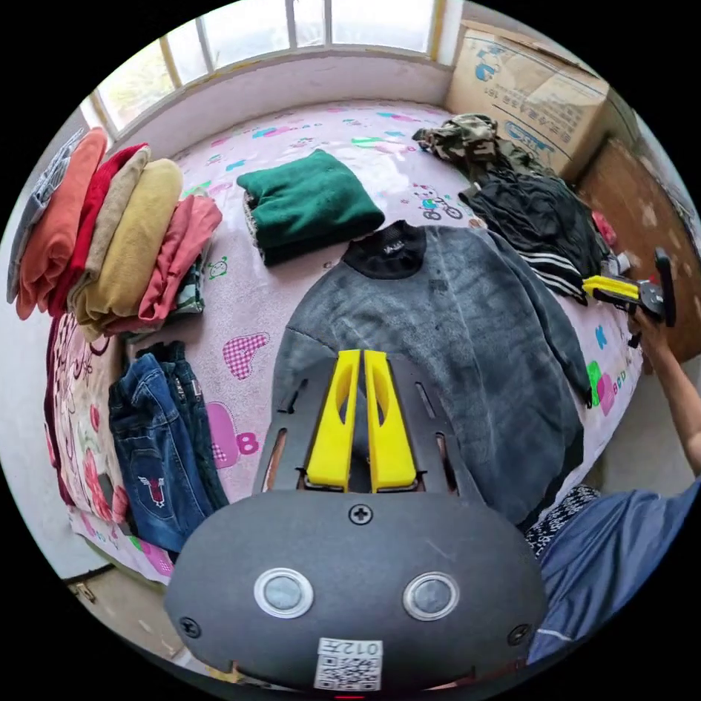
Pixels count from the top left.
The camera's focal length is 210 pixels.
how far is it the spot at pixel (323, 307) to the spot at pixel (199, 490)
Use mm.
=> Around 370 mm
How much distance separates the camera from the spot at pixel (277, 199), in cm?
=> Around 34.5 cm
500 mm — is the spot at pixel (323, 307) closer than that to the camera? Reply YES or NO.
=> YES
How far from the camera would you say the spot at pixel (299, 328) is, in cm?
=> Around 34.5 cm
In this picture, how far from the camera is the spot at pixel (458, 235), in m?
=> Around 0.395 m
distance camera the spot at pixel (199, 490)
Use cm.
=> Around 22.6 cm
